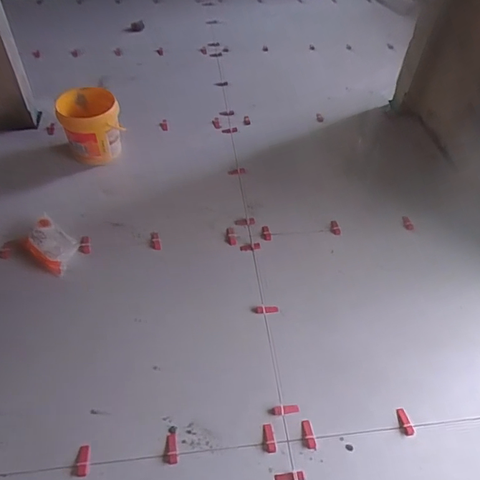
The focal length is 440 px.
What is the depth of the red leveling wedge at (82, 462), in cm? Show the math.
Opposite edges: (84, 445), (81, 477)
True size ≈ 8.5 cm
Size in the image = sqrt((84 - 81)^2 + (477 - 445)^2) = 32 px
Distance from the camera = focal length * true size / size in the image = 440 * 8.5 / 32 = 116.9 cm
